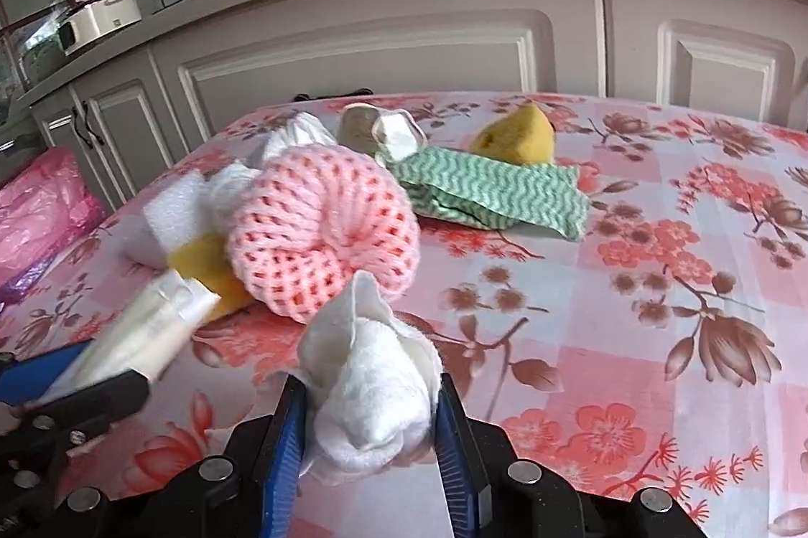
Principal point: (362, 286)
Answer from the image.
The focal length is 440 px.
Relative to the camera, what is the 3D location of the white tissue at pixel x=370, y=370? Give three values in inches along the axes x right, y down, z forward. (0.0, 0.8, 4.0)
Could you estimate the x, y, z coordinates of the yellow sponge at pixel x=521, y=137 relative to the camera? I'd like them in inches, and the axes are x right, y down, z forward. (3.6, -3.4, 9.7)
